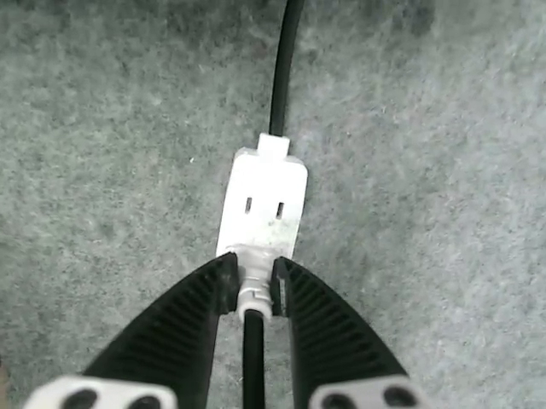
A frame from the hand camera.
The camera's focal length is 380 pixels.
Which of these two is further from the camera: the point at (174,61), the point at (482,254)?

It would be the point at (482,254).

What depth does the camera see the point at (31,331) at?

Looks like 16.7cm.

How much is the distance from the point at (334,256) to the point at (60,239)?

approx 11.6cm

